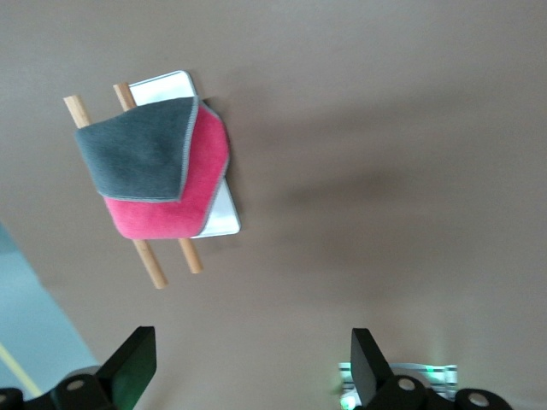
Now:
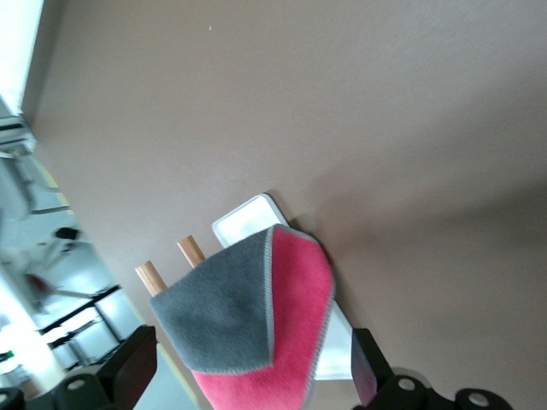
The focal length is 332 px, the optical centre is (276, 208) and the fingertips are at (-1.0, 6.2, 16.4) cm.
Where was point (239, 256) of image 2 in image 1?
[170, 110]
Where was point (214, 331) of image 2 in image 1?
[137, 166]
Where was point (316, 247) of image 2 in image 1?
[221, 124]
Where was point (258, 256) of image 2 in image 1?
[186, 114]
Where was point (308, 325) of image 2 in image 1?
[207, 179]
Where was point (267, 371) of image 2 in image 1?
[175, 205]
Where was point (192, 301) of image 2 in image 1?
[123, 137]
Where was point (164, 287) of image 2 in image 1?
[91, 122]
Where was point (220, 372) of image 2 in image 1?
[138, 200]
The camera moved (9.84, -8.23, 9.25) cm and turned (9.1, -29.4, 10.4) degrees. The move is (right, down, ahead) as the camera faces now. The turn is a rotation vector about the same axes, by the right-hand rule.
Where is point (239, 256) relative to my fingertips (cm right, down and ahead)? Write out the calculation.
In image 1: (170, 110)
Lens distortion: small
Corrected for the turn = (170, 110) rotated by (-9.1, 29.4, -10.4) degrees = (334, 173)
Disparity in x = 334 - 239 = 95 px
Pixels from centre = 334 - 276 = 58 px
Depth = (focal length * move right - pixels from centre * move ahead) / disparity = (332 * 9.84 - 58 * 9.25) / 95 = (3266.88 - 536.5) / 95 = 2730.38 / 95 = 28.7 cm
Right of the camera = (x - centre x) * depth / focal length = (239 - 276) * 28.7 / 332 = -3.2 cm
Down from the camera = (y - centre y) * depth / focal length = (256 - 208) * 28.7 / 332 = 4.1 cm
From the fingertips = (right, down, depth) - fingertips = (-3.2, 4.1, 28.7) - (-1.0, 6.2, 16.4) = (-2.2, -2.1, 12.3) cm
Between the fingers? no
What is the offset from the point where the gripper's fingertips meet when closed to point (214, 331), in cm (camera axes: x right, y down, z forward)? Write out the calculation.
In image 1: (137, 166)
Lens distortion: small
Corrected for the turn = (137, 166) rotated by (-9.1, 29.4, -10.4) degrees = (314, 230)
Disparity in y = 230 - 331 = -101 px
Pixels from centre = 230 - 208 = 22 px
Depth = (focal length * move down - pixels from centre * move ahead) / disparity = (332 * (-8.23) - 22 * 9.25) / (-101) = (-2732.36 - 203.5) / (-101) = -2935.86 / (-101) = 29.1 cm
Right of the camera = (x - centre x) * depth / focal length = (214 - 276) * 29.1 / 332 = -5.4 cm
Down from the camera = (y - centre y) * depth / focal length = (331 - 208) * 29.1 / 332 = 10.8 cm
From the fingertips = (right, down, depth) - fingertips = (-5.4, 10.8, 29.1) - (-1.0, 6.2, 16.4) = (-4.4, 4.6, 12.7) cm
Between the fingers? no
